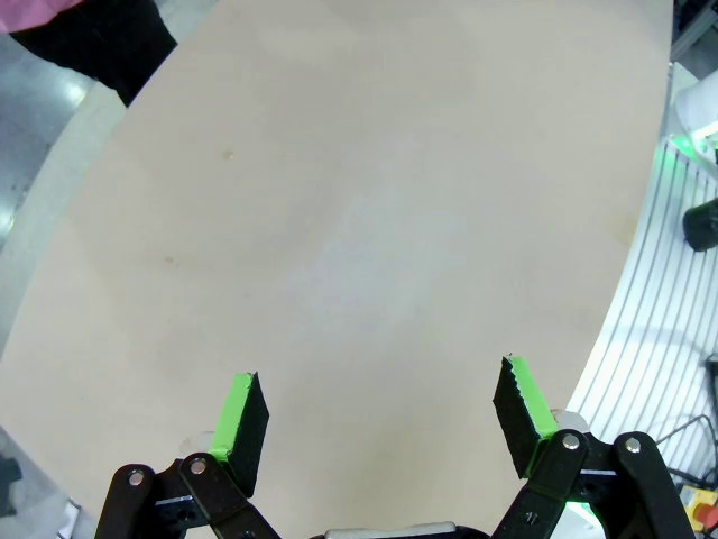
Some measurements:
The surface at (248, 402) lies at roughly 11.9 cm from the camera.
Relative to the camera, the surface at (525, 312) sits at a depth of 38.7 cm.
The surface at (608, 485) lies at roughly 7.9 cm from the camera.
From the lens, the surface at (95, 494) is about 35.9 cm away.
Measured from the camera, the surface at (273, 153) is 41.0 cm away.
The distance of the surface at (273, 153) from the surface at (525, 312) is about 30.8 cm.
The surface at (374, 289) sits 39.1 cm from the camera.
